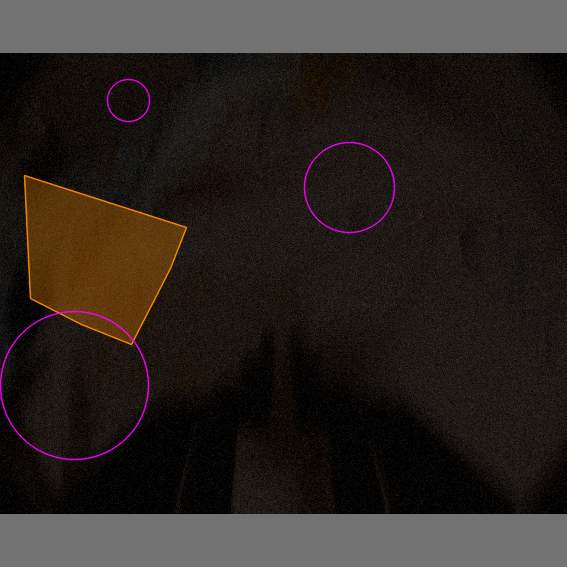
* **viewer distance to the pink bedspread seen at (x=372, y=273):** 0.230 m
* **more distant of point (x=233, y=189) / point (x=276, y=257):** Point (x=233, y=189)
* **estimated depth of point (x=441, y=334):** 0.177 m
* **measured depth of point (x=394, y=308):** 0.203 m
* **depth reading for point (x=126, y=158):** 0.384 m
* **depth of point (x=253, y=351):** 0.201 m
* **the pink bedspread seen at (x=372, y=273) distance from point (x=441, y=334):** 0.105 m
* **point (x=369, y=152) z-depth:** 0.330 m
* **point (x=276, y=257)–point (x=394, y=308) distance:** 0.150 m
